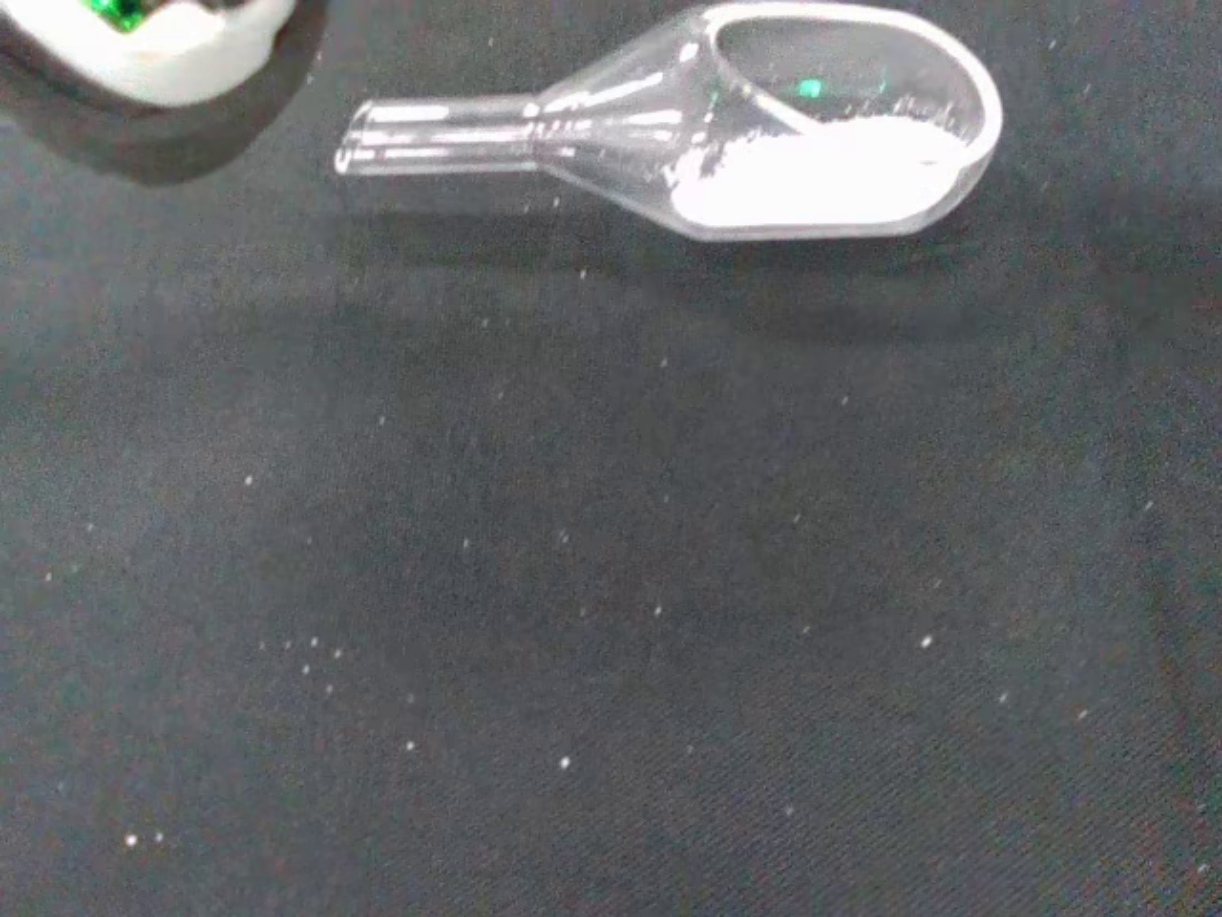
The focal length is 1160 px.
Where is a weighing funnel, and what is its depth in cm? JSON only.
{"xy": [764, 130], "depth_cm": 18.5}
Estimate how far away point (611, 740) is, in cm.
15.2
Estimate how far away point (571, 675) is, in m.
0.16
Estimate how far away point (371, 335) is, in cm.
19.1
